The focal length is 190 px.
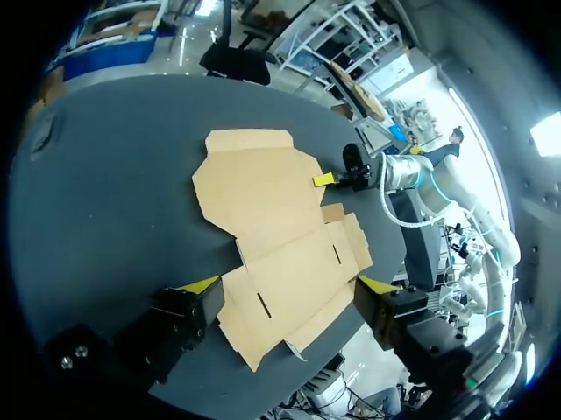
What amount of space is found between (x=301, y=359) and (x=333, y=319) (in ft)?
0.34

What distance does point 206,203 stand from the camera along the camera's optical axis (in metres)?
0.25

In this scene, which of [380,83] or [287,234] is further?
[380,83]

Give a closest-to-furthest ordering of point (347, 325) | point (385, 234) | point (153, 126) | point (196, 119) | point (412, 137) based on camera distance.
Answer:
point (153, 126) → point (196, 119) → point (347, 325) → point (385, 234) → point (412, 137)

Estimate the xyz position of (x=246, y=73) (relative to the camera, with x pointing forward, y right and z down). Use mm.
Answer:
(986, -295, -1018)

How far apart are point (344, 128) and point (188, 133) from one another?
626 millimetres

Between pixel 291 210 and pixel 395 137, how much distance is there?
1.89m

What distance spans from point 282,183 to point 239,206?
10.9cm

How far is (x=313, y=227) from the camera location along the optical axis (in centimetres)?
36.7

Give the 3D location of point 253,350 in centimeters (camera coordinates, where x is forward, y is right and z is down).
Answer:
(20.5, -4.9, 18.8)

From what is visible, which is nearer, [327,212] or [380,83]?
[327,212]

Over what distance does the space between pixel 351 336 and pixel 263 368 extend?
220mm

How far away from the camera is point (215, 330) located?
197 millimetres

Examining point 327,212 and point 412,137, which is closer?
point 327,212

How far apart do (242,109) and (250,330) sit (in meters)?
0.43

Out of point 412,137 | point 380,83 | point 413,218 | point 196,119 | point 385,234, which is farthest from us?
point 412,137

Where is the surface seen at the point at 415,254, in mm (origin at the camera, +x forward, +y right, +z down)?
(1005, 855, 253)

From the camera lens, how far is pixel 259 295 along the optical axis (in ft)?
0.84

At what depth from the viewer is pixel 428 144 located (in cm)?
319.1

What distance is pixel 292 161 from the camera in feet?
1.30

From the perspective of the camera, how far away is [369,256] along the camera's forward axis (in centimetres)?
40.3

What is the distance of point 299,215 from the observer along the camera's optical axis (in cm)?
35.4

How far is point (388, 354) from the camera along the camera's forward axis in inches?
62.19
